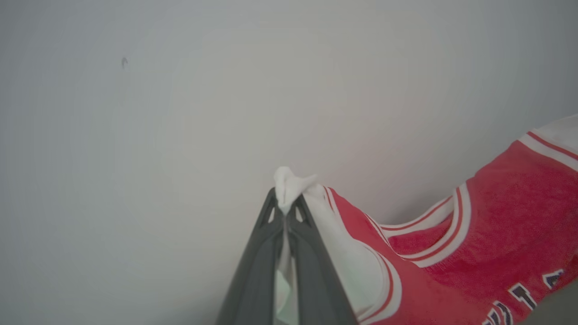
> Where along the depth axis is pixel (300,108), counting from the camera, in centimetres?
25.7
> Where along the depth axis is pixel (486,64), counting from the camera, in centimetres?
25.1
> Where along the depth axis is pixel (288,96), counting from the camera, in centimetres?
25.8
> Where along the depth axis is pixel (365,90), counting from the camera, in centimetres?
25.2
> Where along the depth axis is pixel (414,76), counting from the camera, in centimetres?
26.3
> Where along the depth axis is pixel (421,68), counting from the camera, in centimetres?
26.2
